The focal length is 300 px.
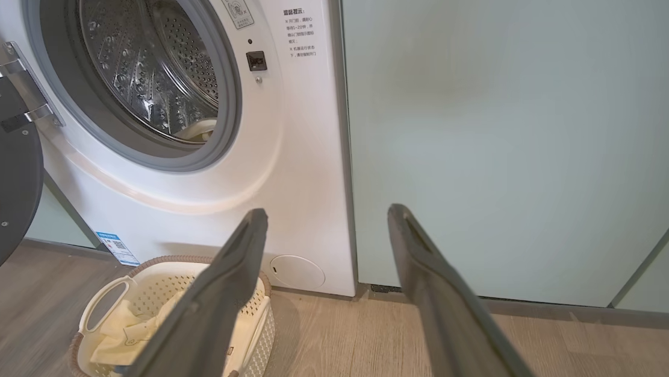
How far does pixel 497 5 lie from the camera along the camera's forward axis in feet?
0.85

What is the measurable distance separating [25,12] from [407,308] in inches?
31.07

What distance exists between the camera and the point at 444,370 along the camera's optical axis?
6.5 cm

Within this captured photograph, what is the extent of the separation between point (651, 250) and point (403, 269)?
1.745 feet

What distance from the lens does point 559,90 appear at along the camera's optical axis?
29.4 centimetres

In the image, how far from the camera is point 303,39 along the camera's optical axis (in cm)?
30.7

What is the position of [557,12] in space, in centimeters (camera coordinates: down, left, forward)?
(-15.9, -20.2, 25.3)

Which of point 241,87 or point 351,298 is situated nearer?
point 241,87

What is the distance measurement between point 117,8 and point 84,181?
328 millimetres

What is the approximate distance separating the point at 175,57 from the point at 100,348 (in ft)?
1.71

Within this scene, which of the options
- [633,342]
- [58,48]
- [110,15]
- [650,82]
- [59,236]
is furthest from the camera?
[59,236]

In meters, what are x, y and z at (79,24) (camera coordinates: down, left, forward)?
(-0.258, 0.402, 0.427)

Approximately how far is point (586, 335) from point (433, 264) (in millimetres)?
691

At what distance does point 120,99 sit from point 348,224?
1.588 ft

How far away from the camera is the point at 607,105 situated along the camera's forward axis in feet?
0.96

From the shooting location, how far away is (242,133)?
42.5 cm

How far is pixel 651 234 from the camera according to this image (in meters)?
0.38

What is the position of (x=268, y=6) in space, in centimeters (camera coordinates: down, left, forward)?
(-18.7, 6.7, 29.3)

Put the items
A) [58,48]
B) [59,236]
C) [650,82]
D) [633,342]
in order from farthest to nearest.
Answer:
[59,236], [633,342], [58,48], [650,82]

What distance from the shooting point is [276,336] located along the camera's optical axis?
581 mm

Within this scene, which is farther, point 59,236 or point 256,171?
point 59,236

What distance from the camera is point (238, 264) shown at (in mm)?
79
